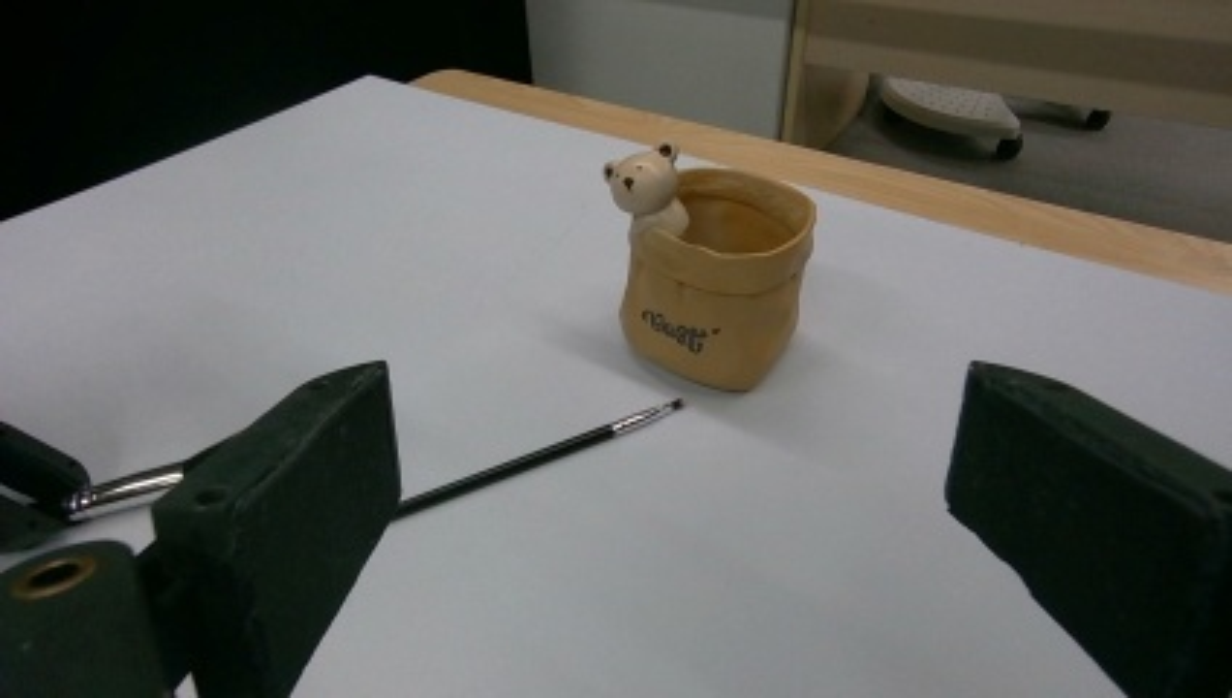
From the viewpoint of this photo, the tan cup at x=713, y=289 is 25.3 cm away.
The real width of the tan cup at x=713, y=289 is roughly 7.1 cm.
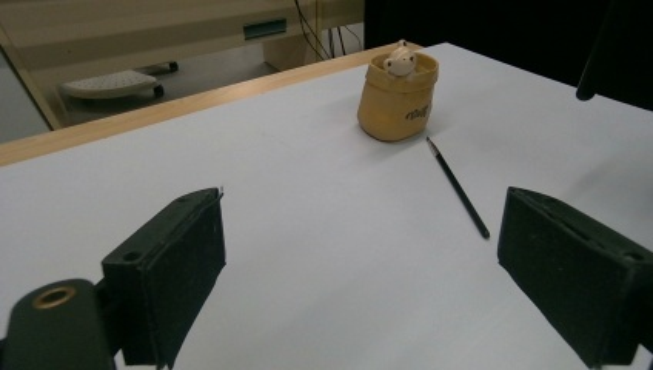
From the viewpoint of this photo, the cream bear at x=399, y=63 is 31.6 cm away.
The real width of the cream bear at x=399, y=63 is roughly 2.8 cm.
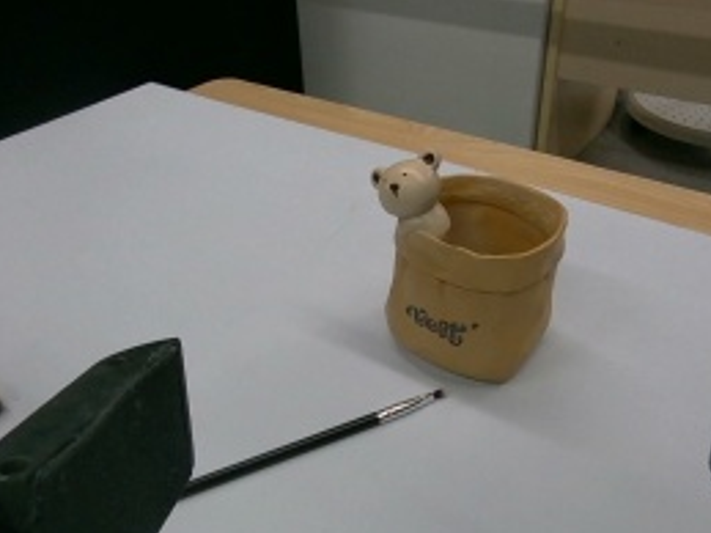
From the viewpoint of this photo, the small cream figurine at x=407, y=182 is 25.1 cm away.
